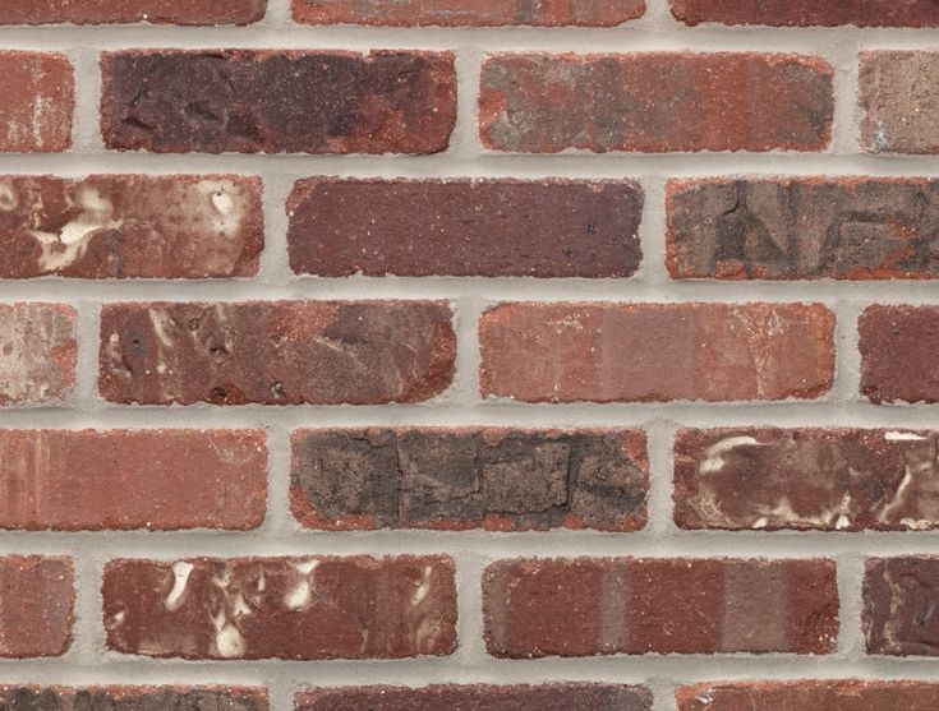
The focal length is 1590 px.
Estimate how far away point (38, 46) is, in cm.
87.5
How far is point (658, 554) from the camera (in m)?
0.885
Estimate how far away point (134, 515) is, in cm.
87.8
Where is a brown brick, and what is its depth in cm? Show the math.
Position in the image: (464, 226)
Edge pixels: (290, 226), (638, 229)
Span in the image = √((638 - 290)² + (229 - 226)²) = 348 px
Actual span ≈ 19.1 cm
Distance from the camera = focal length × actual span / span in the image = 1590 × 19.1 / 348 = 87.3 cm
